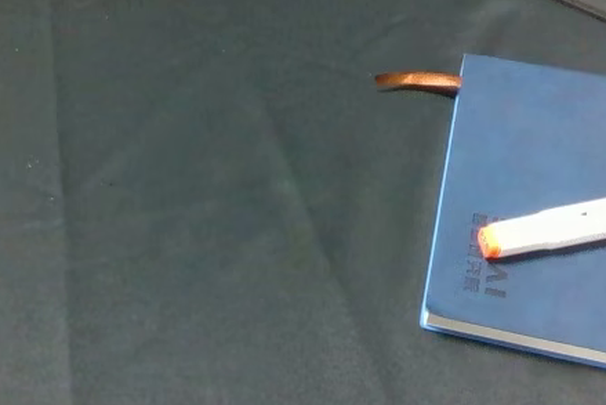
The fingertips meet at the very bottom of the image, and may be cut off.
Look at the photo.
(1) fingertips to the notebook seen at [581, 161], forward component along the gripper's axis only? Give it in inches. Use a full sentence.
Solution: Measured along the approach axis, the fingertips are short of the notebook seen at [581, 161] by 10.6 in.
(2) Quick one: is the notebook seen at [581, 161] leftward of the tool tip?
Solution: No.
